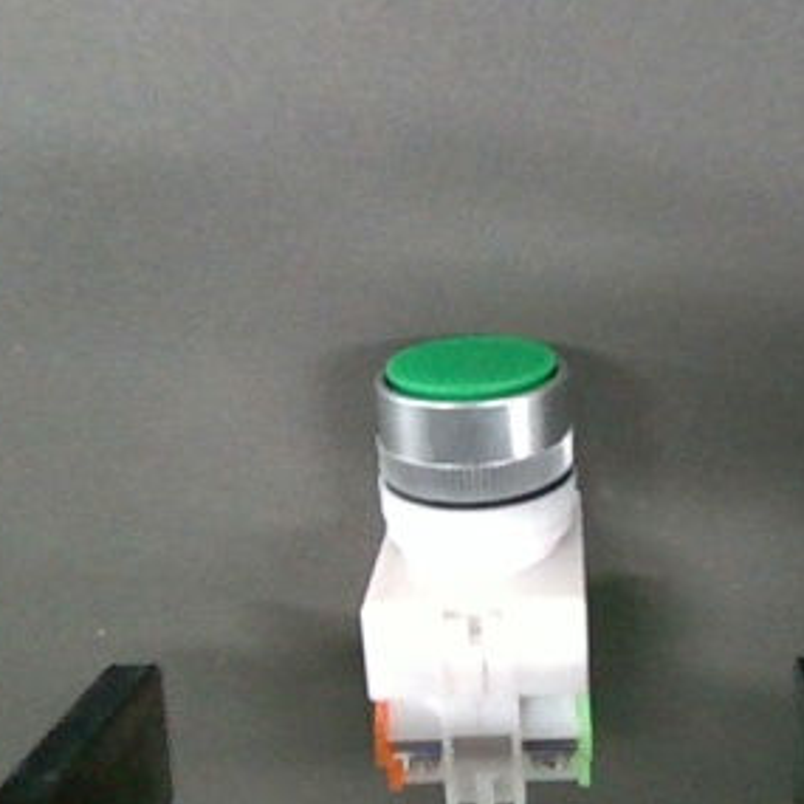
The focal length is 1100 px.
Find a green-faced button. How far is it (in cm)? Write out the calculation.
Location: (466, 368)
Opposite edges: (387, 369), (557, 369)
Size in the image = 557 - 387 = 170 px
True size ~ 2.3 cm
Depth = focal length * true size / size in the image = 1100 * 2.3 / 170 = 14.9 cm
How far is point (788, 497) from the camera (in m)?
0.177
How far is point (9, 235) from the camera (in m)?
0.165
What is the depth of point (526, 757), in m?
0.151
